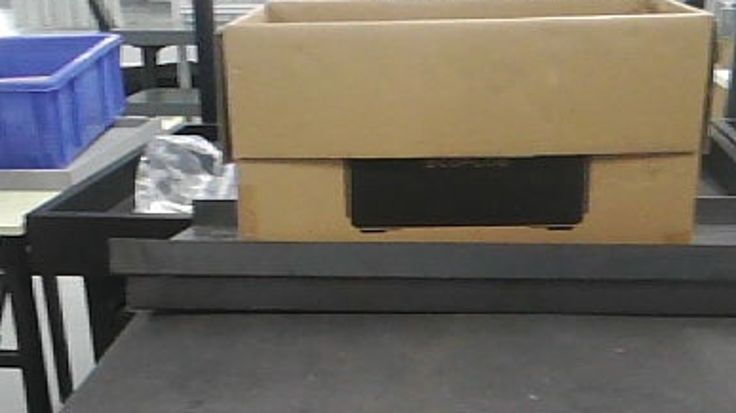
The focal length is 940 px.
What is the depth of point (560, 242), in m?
0.920
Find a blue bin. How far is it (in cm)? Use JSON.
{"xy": [27, 98], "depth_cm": 149.4}
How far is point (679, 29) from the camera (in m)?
0.876
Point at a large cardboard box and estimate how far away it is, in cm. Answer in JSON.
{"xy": [594, 78], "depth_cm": 89.1}
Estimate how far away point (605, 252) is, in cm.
92.2
